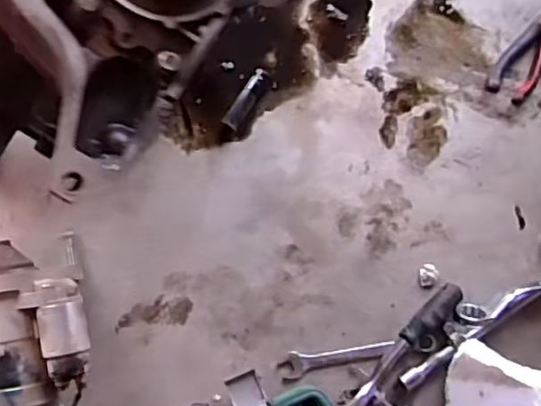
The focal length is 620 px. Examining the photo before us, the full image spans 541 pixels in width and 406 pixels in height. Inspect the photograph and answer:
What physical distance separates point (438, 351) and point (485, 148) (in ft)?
0.832

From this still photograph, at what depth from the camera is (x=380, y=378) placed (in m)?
0.742

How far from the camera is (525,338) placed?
0.768 meters

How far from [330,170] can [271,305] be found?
0.181m

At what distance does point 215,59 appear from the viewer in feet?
2.488

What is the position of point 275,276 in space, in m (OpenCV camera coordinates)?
(0.005, 0.089, 0.741)

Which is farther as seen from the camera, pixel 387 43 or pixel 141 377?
pixel 387 43

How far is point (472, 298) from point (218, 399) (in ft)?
1.070

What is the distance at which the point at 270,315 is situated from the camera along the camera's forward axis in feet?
2.421

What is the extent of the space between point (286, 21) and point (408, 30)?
5.95 inches

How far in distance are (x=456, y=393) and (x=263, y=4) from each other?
51.4 centimetres

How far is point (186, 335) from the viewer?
2.373ft

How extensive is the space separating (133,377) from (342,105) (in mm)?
415

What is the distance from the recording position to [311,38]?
0.781 meters

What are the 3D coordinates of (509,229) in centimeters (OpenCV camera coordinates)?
(28.9, 3.4, 78.4)

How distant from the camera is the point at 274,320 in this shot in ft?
2.419

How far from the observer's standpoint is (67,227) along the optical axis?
723mm

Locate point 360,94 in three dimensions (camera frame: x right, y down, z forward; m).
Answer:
(0.107, -0.130, 0.778)

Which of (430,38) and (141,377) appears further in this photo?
(430,38)

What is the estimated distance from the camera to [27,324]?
64.3 cm

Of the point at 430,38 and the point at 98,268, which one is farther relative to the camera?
the point at 430,38
